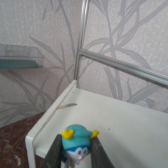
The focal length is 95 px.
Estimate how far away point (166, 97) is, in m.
0.38
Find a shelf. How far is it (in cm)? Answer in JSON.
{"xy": [126, 127], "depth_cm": 19.0}
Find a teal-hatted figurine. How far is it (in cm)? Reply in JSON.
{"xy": [77, 138], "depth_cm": 8.3}
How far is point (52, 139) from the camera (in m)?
0.15
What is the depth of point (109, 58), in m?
0.50
